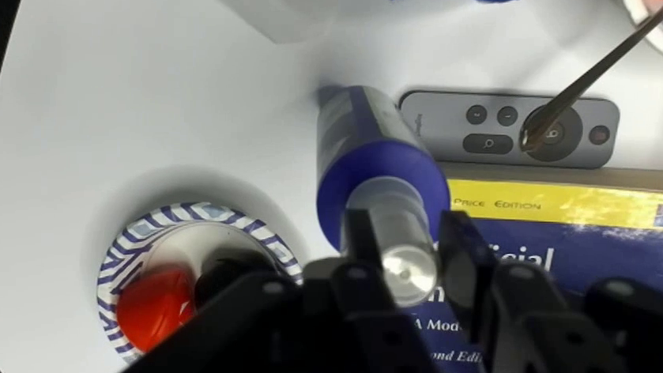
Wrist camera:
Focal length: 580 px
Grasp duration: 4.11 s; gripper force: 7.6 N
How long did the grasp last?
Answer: 4.11 s
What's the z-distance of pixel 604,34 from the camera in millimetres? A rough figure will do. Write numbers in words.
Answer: three hundred sixty-nine millimetres
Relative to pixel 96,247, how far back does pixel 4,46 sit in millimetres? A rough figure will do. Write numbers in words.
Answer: seven hundred twenty-six millimetres
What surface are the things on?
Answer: They are on a plain white surface, likely a tabletop.
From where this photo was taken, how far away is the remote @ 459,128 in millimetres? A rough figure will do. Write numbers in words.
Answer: three hundred eighty-two millimetres
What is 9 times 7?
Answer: 63
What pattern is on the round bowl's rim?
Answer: Blue and white slanted stripes
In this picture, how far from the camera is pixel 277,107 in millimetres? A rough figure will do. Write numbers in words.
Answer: three hundred eighty-seven millimetres
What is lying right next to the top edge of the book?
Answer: Remote
